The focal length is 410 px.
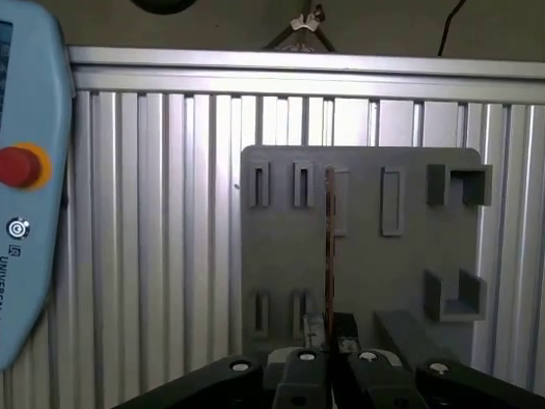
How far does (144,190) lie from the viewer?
0.36m

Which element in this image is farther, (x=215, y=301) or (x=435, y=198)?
(x=215, y=301)

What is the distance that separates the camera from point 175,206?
35.6 cm

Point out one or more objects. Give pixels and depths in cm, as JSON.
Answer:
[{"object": "teach pendant", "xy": [2, 186], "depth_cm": 32.3}, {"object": "grey fixture tray", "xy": [365, 260], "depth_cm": 35.1}]

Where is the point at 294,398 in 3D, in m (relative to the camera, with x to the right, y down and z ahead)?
(0.005, 0.044, 0.093)

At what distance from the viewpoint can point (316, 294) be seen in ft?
1.16

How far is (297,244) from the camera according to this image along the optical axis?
0.35 meters

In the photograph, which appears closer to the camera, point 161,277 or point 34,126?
point 34,126

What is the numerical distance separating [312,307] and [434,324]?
4.37 inches

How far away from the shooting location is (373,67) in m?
0.34

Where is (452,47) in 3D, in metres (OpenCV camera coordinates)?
(0.516, -0.452, 1.142)

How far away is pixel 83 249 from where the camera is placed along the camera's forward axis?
0.36m

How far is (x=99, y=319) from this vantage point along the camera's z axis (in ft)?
1.21

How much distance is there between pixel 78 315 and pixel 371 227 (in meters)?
0.27

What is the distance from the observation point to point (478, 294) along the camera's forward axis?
321 mm

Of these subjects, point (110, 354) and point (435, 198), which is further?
point (110, 354)

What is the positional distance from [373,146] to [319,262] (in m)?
0.11

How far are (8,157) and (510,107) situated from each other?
15.89 inches
